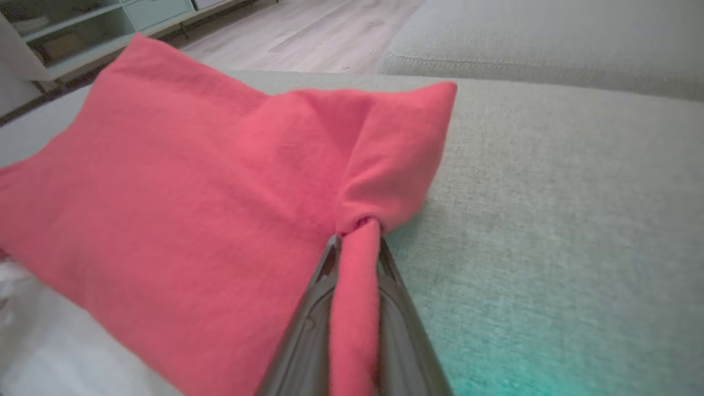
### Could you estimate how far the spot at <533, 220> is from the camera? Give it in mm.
111 mm

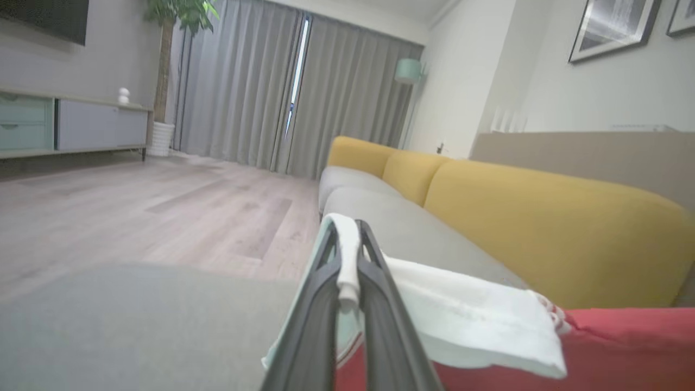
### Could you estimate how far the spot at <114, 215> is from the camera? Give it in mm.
1298 mm

